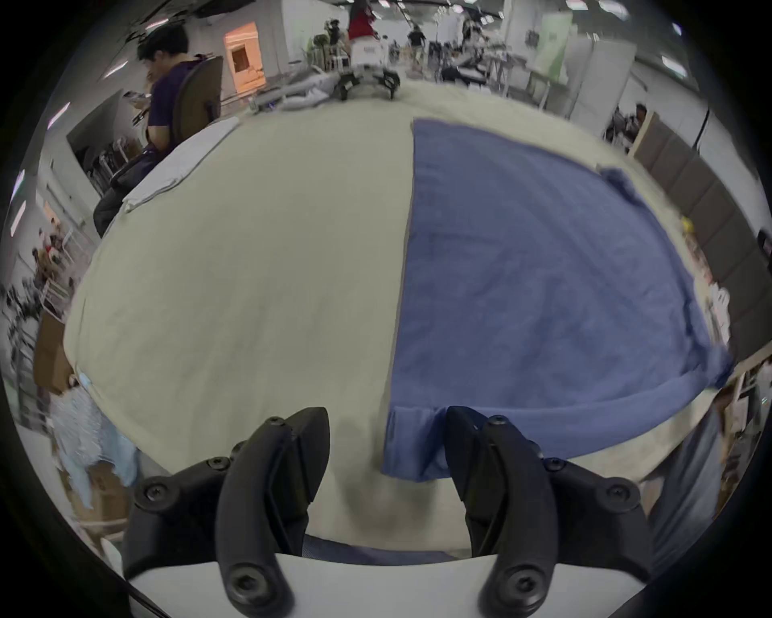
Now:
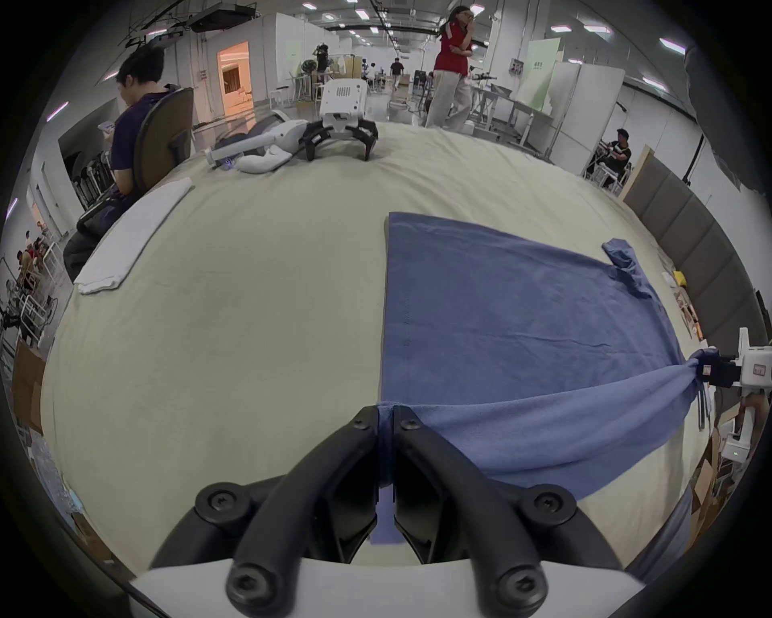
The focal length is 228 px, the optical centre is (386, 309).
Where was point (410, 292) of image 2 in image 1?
[433, 151]
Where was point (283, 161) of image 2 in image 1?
[323, 99]
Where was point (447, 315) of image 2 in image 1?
[461, 163]
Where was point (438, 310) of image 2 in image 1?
[454, 160]
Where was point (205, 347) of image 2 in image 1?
[275, 181]
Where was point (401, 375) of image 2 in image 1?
[431, 182]
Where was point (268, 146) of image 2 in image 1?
[309, 89]
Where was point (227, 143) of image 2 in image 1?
[269, 91]
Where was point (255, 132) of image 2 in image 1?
[296, 80]
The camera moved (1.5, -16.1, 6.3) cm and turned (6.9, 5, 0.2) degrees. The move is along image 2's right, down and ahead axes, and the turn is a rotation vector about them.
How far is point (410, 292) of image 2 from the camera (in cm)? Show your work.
Match in image 1: (433, 151)
Lens distortion: too large to triangulate
Depth by eye: about 21.8 cm
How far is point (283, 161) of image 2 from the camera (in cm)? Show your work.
Match in image 1: (323, 99)
Lens distortion: too large to triangulate
Depth by eye: about 35.9 cm
